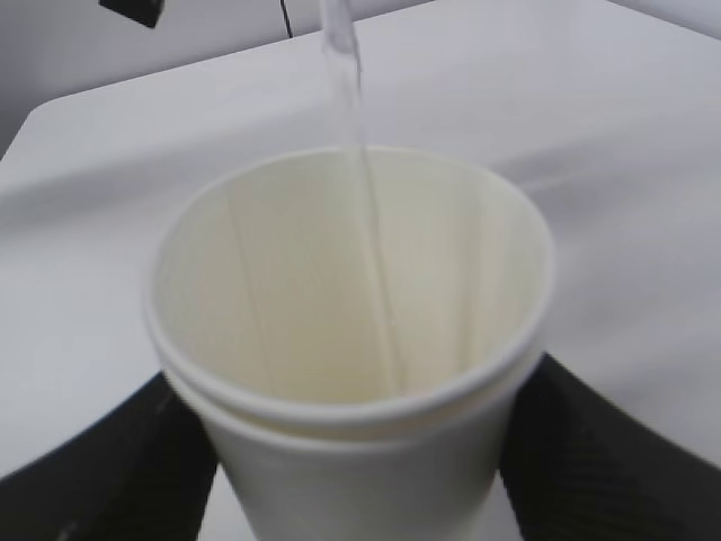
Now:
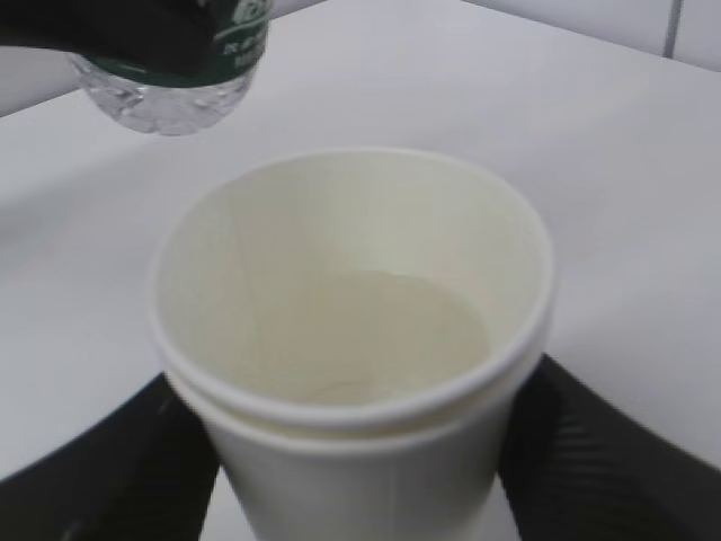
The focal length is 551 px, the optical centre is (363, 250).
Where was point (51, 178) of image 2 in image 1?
[189, 138]
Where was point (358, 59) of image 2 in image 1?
[494, 54]
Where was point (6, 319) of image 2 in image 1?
[144, 262]
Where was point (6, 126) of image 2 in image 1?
[149, 85]
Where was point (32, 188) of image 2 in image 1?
[171, 145]
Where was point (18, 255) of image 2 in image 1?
[157, 205]
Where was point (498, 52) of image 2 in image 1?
[648, 62]
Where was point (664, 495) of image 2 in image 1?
on the gripper
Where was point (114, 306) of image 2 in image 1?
hidden
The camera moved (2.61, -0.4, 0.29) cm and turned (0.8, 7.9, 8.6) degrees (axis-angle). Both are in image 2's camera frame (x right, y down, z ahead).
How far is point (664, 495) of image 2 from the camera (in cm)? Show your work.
In image 1: it moves with the camera, so can't triangulate
Estimated depth ≈ 6.4 cm
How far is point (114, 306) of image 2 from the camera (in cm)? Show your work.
In image 1: hidden, so can't triangulate
Estimated depth ≈ 30.9 cm
